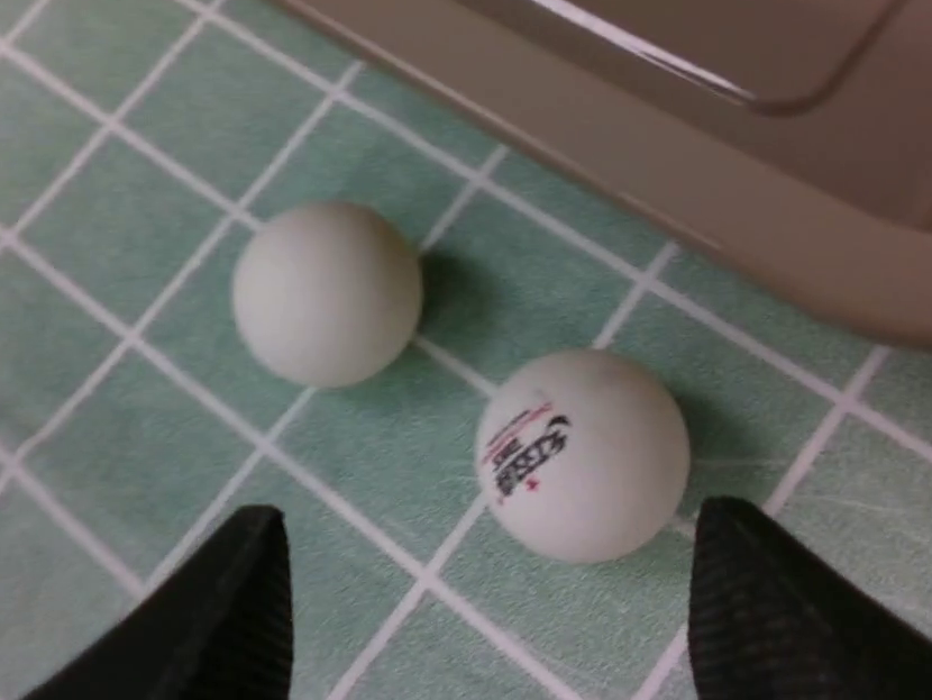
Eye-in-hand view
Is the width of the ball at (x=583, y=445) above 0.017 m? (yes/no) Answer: Yes.
